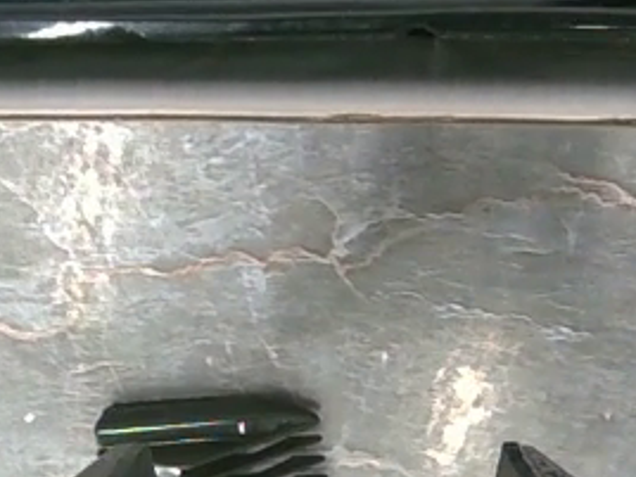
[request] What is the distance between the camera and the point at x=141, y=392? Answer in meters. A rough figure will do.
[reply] 0.20 m
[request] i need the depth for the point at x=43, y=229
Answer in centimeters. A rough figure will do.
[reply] 19 cm
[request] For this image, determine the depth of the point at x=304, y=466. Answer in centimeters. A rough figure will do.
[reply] 19 cm
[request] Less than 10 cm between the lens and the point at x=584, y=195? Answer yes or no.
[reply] no
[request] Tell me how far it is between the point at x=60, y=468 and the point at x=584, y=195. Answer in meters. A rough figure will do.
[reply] 0.13 m
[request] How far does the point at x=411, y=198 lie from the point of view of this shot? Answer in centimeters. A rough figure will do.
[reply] 18 cm
